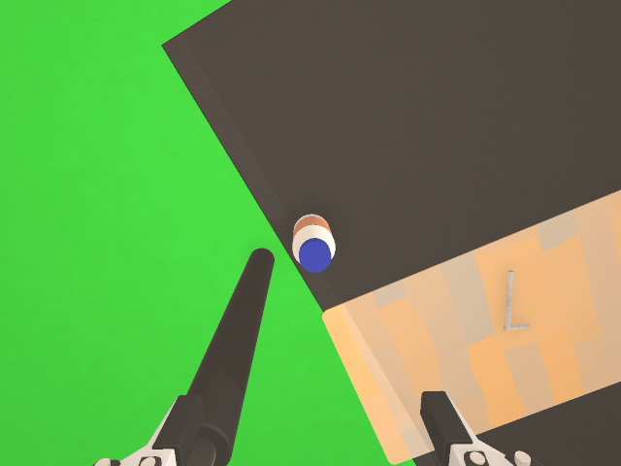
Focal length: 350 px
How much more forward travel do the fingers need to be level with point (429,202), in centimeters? 28.1 cm.
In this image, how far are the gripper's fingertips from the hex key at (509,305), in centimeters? 38.3 cm.
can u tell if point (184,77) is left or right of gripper Left.
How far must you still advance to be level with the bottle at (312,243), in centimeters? 17.8 cm.
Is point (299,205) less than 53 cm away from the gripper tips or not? Yes.
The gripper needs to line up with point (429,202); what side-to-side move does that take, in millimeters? 142 mm right.
